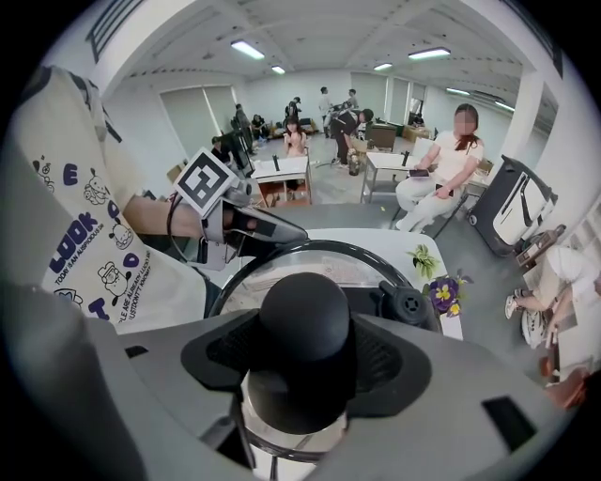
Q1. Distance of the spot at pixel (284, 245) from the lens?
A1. 19.8 cm from the camera.

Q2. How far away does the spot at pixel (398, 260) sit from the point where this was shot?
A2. Around 38.3 cm.

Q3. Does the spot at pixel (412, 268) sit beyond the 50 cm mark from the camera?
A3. no

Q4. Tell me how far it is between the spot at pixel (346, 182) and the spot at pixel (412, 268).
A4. Roughly 238.9 cm in a straight line.

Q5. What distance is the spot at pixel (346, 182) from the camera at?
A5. It's roughly 240.6 cm from the lens.

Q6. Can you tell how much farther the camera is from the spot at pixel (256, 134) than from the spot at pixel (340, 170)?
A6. The gap is 150.4 cm.

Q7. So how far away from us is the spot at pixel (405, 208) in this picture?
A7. Depth: 110.8 cm.

